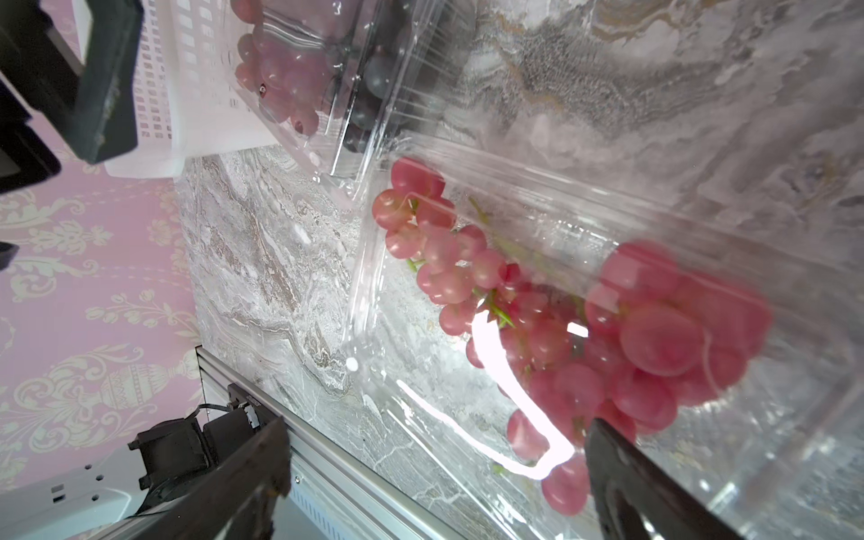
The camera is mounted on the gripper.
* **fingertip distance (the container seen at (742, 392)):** 136 millimeters
